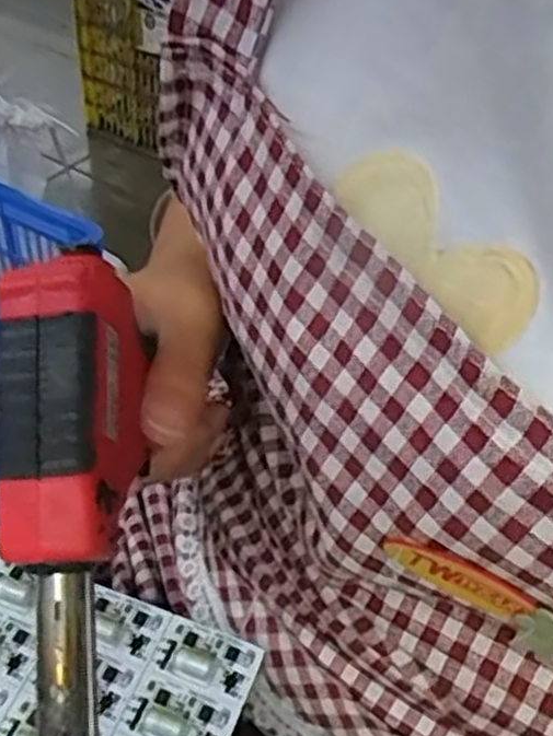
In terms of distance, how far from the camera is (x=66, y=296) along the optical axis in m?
0.226

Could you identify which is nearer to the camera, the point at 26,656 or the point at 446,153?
the point at 446,153

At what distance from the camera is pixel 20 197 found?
39.80 inches

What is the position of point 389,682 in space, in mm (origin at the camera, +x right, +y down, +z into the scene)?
(40, 113, 307)

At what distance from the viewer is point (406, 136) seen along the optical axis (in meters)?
0.222

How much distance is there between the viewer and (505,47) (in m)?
0.194

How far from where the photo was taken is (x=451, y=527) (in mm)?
215

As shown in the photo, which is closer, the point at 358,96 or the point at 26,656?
the point at 358,96

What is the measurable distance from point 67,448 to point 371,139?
11.3cm

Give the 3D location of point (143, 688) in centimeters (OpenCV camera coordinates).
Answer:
(-4.4, 10.7, 28.0)

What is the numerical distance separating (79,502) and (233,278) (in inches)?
3.21

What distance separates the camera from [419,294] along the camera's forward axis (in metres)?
0.207

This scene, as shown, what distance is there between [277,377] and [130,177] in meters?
1.711

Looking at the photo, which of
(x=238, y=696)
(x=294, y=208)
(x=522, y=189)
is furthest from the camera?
(x=238, y=696)

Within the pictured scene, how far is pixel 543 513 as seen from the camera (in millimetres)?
197

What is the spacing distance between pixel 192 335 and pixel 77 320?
2.52 inches

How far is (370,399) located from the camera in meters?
0.223

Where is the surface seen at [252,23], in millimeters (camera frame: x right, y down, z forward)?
(-7, -93, 236)

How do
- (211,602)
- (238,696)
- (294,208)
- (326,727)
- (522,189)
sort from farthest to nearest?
(211,602), (326,727), (238,696), (294,208), (522,189)

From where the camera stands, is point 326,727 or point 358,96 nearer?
point 358,96

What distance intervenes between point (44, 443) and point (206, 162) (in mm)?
101

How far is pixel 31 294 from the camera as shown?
0.747 ft

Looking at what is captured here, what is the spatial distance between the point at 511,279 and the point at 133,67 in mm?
1617
